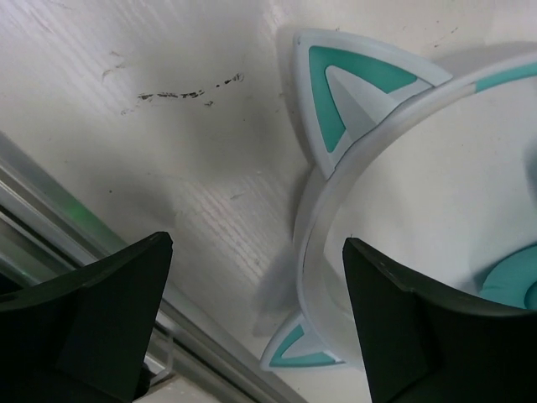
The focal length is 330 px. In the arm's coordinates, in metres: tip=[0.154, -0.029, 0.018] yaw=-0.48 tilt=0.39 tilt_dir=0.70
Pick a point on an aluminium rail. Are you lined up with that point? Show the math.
Aluminium rail: at (50, 202)
Where the gripper would land: (251, 225)
Error right in the picture: about -0.089 m
Error up in the picture: about 0.018 m
Picture right, in the arm's axes = (cos(yaw), sin(yaw)) = (cos(-0.48), sin(-0.48)) = (0.887, -0.462)
Picture up, in the arm's axes = (-sin(yaw), cos(yaw)) = (0.462, 0.887)
Move = error right * picture right + error up * picture up = -0.089 * (0.887, -0.462) + 0.018 * (0.462, 0.887) = (-0.071, 0.057) m
Goal = tip + move = (0.154, -0.029) + (-0.071, 0.057) = (0.083, 0.028) m
Distance to move = sqrt((-0.071)^2 + 0.057^2) = 0.091 m
Lined up (within 0.02 m)? 0.091 >= 0.02, so no
